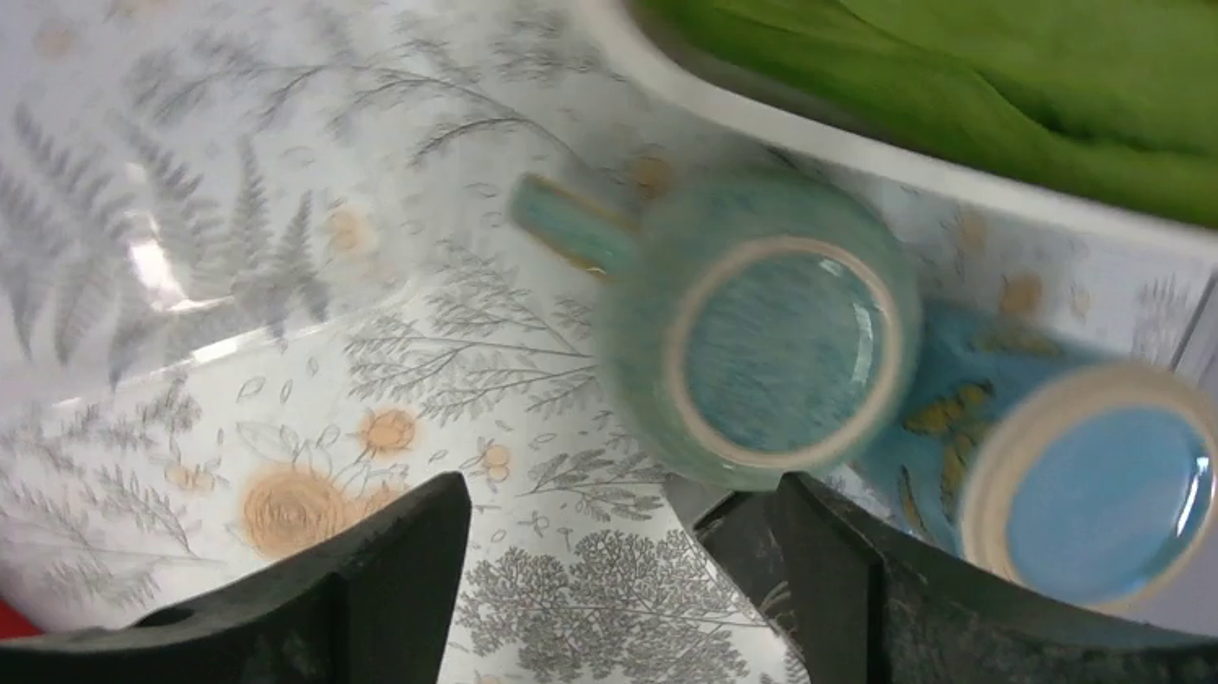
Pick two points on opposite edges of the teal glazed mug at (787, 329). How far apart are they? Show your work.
Physical size ~ 10.0 cm
Opposite edges: (594, 334), (920, 327)
Apparent size = sqrt((920 - 594)**2 + (334 - 327)**2) = 326 px
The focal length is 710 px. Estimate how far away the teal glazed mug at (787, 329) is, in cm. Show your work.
Distance = focal length * physical size / apparent size = 710 * 10.0 / 326 = 21.8 cm
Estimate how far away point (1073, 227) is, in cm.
21.1
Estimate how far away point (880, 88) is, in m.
0.225
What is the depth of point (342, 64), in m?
0.248
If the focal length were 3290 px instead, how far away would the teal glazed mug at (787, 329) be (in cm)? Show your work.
Distance = focal length * physical size / apparent size = 3290 * 10.0 / 326 = 100.9 cm
